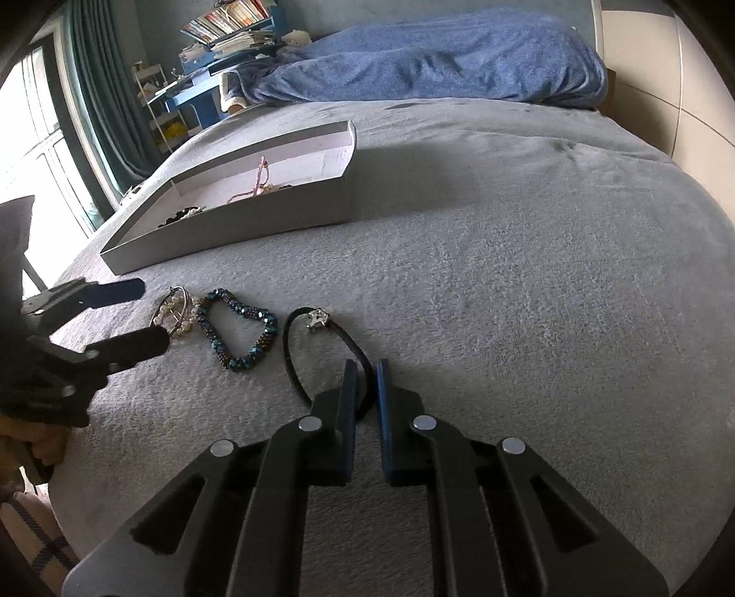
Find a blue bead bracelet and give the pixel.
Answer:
[240, 330]

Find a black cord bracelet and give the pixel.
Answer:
(294, 358)

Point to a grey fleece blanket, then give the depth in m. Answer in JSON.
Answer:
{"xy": [505, 275], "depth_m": 0.144}

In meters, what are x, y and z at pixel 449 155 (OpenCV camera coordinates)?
(0.095, -0.163, 0.276)

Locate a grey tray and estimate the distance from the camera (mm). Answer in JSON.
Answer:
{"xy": [257, 225], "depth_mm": 202}

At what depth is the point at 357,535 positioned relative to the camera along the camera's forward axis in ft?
0.241

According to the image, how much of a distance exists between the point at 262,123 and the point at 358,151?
0.533 m

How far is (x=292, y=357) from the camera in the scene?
0.431ft

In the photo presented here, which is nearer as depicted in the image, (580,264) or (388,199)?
(580,264)

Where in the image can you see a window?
(27, 137)

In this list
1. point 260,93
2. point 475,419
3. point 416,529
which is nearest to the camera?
point 416,529

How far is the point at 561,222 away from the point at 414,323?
0.146 metres

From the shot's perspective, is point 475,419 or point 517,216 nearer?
point 475,419

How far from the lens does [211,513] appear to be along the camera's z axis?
1.53 inches

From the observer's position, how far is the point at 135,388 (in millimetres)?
128

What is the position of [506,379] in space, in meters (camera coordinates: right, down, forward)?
(0.060, 0.033, 0.106)

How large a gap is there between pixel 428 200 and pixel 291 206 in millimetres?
106

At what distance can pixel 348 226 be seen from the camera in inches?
7.90

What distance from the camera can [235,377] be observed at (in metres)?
0.127

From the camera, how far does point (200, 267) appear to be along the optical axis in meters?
0.202

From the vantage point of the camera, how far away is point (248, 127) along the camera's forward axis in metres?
0.649

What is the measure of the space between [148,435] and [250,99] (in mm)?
1133
